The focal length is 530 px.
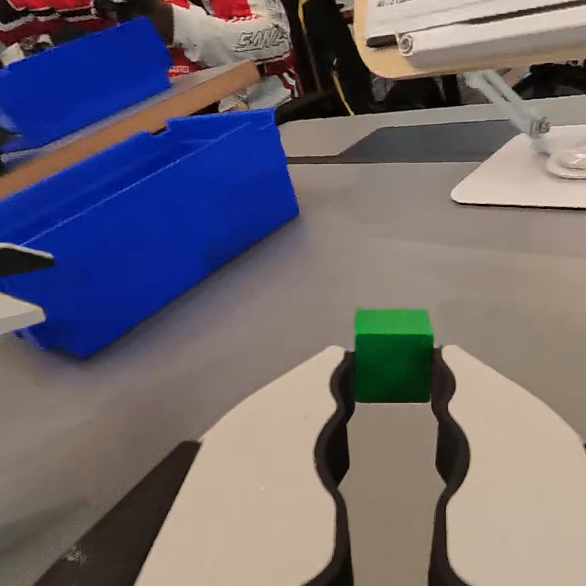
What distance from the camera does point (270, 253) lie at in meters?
0.545

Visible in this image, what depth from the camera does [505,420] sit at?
0.091 m

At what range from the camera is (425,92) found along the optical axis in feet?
9.409

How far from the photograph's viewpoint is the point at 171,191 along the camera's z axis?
19.80 inches

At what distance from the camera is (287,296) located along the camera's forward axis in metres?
0.453

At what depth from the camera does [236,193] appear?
54.6 centimetres

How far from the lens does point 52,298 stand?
0.457 meters

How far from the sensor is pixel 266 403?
0.343 feet
